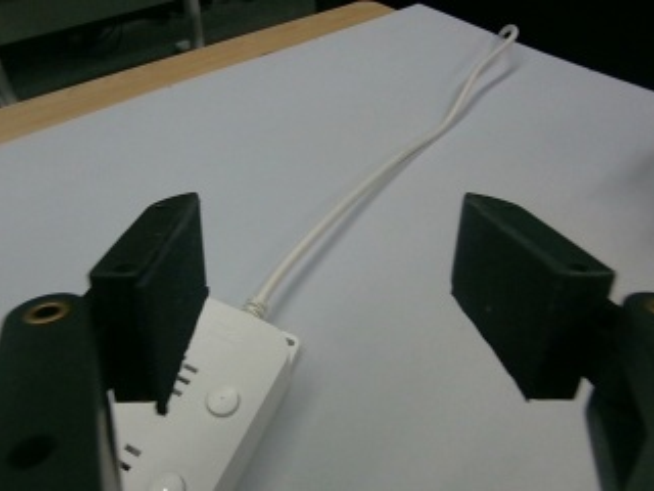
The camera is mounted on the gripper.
Measured from the camera, the power strip at pixel x=209, y=404 is 19.5 cm away.
Comparing the spot at pixel x=135, y=25 with the spot at pixel x=184, y=142, the object at greater depth is the spot at pixel x=135, y=25.
Relative to the camera, the spot at pixel x=544, y=271 sits at a depth of 8.0 cm.
Between the spot at pixel x=78, y=338 and the spot at pixel x=628, y=232, the more distant from the lens is the spot at pixel x=628, y=232.
The distance between the lens and the spot at pixel x=368, y=363 is 25.4 cm.
The vector from the spot at pixel x=78, y=338 to the power strip at pixel x=209, y=404 has a length of 14.2 cm.
